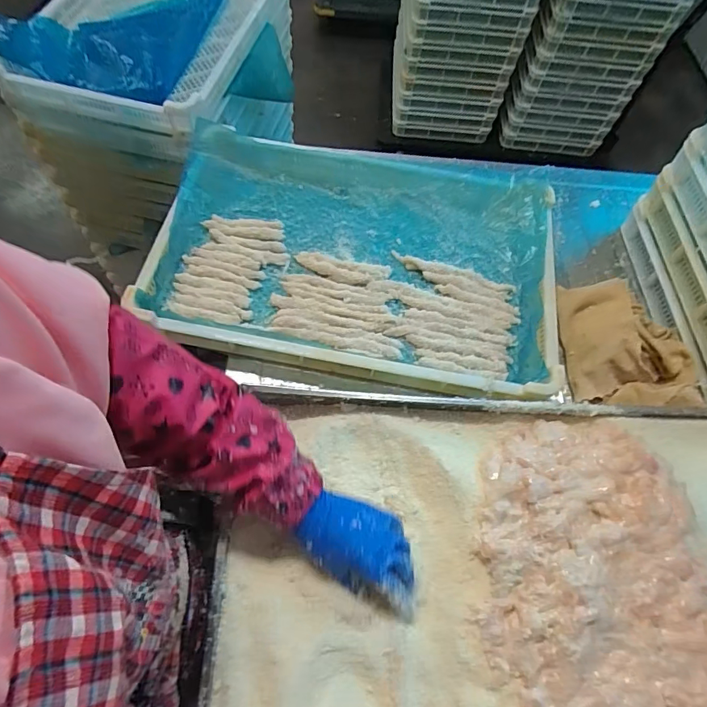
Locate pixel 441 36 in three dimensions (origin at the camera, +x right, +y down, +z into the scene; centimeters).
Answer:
(30.8, -111.5, 162.4)

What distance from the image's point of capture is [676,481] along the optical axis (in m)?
0.521

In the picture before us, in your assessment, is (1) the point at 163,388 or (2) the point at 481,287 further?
(2) the point at 481,287

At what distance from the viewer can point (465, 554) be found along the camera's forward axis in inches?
18.96

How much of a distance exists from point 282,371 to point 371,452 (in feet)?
0.617

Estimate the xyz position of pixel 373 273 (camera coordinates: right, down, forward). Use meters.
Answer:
(0.030, -0.121, 0.695)

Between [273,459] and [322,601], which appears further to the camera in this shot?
[322,601]

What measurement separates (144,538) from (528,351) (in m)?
0.570

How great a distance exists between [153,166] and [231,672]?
0.895m

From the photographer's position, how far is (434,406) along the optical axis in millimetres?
561

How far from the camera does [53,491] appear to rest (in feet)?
0.778

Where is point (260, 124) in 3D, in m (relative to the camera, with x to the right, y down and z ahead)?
(-0.231, -0.569, 1.127)

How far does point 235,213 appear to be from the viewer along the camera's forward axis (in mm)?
748

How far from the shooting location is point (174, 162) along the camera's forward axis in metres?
0.892

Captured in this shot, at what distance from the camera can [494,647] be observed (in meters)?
0.434

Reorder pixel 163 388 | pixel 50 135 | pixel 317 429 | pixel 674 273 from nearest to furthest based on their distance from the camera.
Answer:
1. pixel 163 388
2. pixel 317 429
3. pixel 674 273
4. pixel 50 135

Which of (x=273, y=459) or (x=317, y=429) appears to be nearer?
(x=273, y=459)

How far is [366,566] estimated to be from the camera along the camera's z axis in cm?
42.7

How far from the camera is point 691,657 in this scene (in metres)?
0.416

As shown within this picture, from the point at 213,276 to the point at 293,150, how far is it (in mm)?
281

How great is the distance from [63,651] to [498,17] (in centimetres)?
194.2

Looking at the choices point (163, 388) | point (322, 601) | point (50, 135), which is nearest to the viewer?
point (163, 388)

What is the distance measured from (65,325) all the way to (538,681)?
499 millimetres
